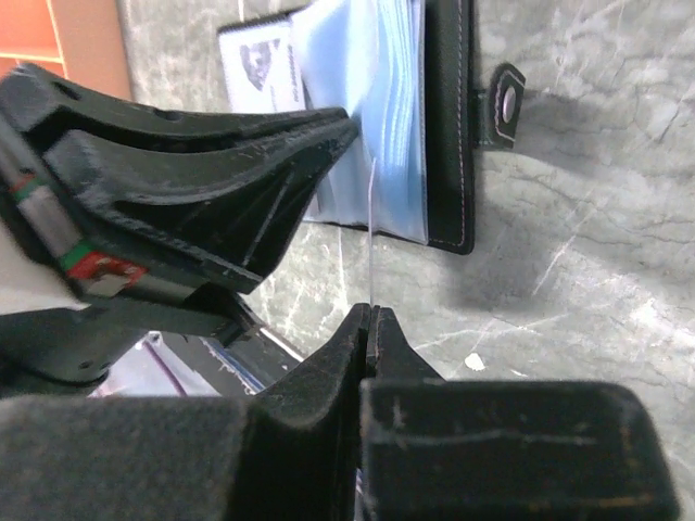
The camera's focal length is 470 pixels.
Determine the additional camera distance of point (567, 377) over point (38, 241).
A: 59 mm
B: 27 mm

A

For the log: distance between point (30, 460) and point (38, 241)?
A: 370 mm
B: 103 mm
C: 195 mm
D: 701 mm

B

What's the distance from my viewpoint to point (134, 160)?
A: 74 mm
B: 132 mm

B

Point (110, 358) is how far from the camera?
A: 167 mm
B: 98 mm

A

Depth check: is point (30, 460) in front of point (686, 484) from the camera's point of view?
A: No
B: Yes

B

Q: distance between point (339, 132) and point (134, 160)?
A: 89 mm
B: 167 mm

A

Using depth, how far is point (686, 484) from point (567, 377)?
A: 53 mm
B: 81 mm

A

